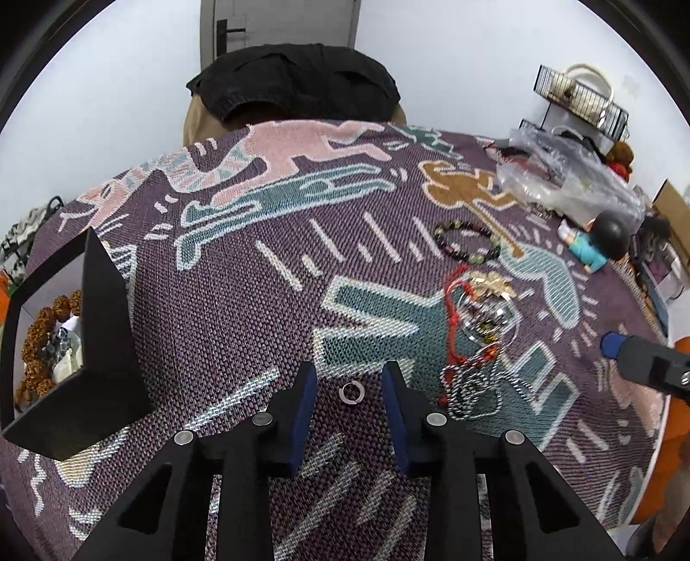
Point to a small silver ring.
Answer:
(352, 392)

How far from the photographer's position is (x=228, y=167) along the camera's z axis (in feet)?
0.876

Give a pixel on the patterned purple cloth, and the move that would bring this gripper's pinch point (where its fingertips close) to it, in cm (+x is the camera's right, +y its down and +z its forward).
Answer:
(242, 311), offset (-6.5, -2.8, 2.7)

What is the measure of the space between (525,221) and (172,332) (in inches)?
14.93

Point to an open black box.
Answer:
(99, 345)

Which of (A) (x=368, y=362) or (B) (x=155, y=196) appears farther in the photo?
(B) (x=155, y=196)

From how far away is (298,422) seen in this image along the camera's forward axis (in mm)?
81

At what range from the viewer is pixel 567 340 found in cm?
16.8

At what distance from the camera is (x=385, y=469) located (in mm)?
111

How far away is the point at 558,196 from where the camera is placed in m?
0.245

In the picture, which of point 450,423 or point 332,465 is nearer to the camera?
point 450,423

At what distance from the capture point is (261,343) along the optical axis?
14.6 centimetres

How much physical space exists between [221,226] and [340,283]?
0.117 m

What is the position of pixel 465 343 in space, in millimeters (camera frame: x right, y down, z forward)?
(77, 28, 159)

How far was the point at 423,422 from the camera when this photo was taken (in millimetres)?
76

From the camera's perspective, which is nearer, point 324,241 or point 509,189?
point 324,241

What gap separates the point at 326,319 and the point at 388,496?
10.7 centimetres

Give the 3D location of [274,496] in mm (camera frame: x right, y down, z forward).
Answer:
(-35, 94, 98)

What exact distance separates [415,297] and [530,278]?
0.426ft

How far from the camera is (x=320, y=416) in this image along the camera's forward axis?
0.412ft
